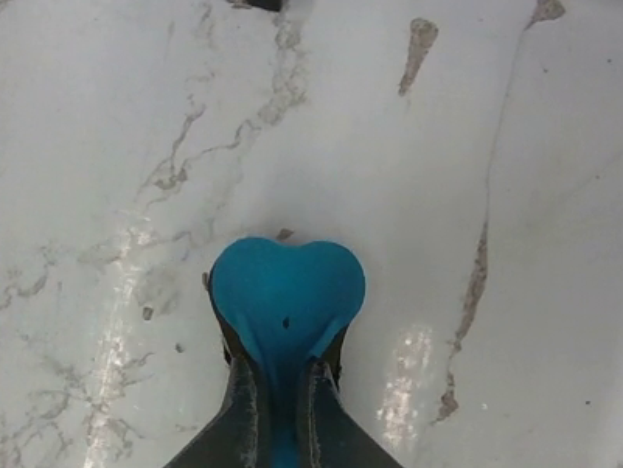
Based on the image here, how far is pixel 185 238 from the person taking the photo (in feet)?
0.537

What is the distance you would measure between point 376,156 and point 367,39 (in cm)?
3.1

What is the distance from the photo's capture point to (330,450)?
88 mm

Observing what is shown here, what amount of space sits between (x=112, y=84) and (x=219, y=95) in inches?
1.14

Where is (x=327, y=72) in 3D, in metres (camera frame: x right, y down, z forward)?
(0.004, -0.043, 0.166)

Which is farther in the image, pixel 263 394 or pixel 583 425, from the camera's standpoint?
pixel 583 425

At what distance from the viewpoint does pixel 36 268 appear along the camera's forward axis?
0.163m

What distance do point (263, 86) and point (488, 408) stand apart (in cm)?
10.6

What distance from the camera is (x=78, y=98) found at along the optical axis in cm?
16.5

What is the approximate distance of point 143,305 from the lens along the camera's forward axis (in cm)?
16.3

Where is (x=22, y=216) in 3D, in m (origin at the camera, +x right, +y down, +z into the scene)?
(-0.078, -0.005, 0.163)

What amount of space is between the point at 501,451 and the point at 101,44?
154 mm

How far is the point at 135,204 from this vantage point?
0.538 feet

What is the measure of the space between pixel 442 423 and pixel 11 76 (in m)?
0.149

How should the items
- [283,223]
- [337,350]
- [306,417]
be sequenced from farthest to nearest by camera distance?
[283,223] → [337,350] → [306,417]

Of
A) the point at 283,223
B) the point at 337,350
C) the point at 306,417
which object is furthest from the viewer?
the point at 283,223

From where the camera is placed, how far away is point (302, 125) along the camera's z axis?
0.543 feet

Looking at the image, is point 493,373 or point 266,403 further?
point 493,373

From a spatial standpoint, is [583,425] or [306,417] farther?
[583,425]

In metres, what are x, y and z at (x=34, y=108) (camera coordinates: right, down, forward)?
(-0.074, -0.034, 0.165)

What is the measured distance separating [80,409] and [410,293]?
0.096 metres

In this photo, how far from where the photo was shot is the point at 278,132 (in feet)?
0.542

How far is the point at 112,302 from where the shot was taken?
0.533ft
